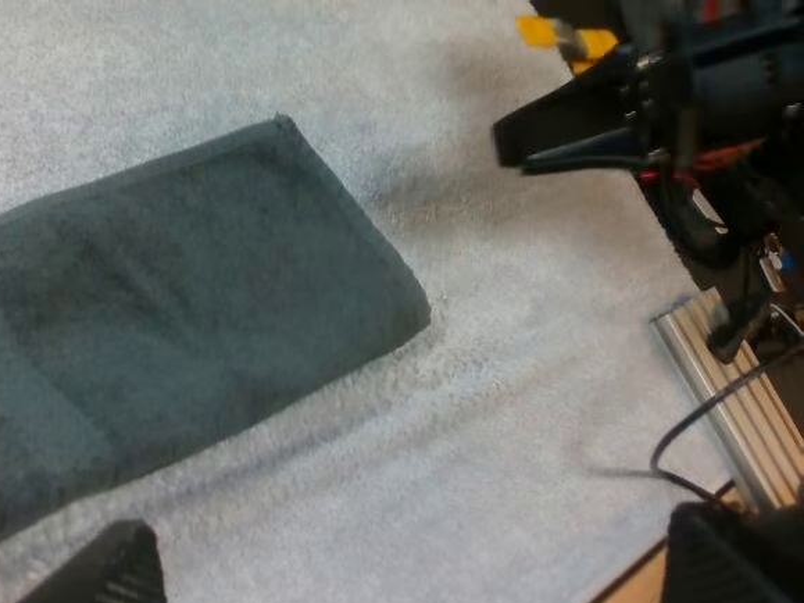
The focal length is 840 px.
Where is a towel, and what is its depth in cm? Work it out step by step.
Position in the image: (167, 335)
Opposite edges: (70, 189), (187, 454)
Span in pixels = sqrt((187 - 70)^2 + (454 - 189)^2) = 290 px
Physical span ≈ 14.6 cm
Depth = focal length * physical span / span in pixels = 840 * 14.6 / 290 = 42.3 cm
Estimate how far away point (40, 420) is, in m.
0.37
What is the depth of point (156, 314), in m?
0.42
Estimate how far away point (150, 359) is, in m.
0.41
